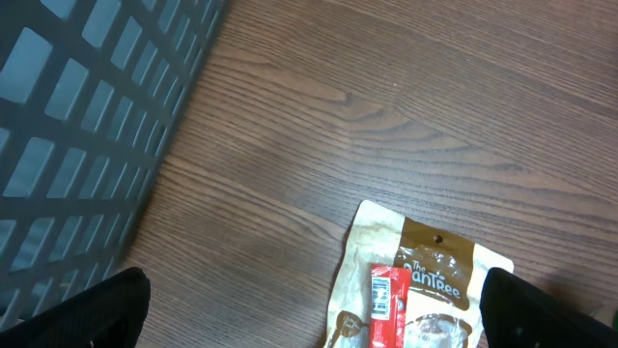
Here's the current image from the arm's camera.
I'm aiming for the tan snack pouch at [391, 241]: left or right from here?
For the tan snack pouch at [391, 241], it's right.
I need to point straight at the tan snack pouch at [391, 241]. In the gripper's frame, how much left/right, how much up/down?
You'd move 7.3 centimeters to the right and 10.4 centimeters down.
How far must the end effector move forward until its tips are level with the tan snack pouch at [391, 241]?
About 15.5 centimeters, forward only.
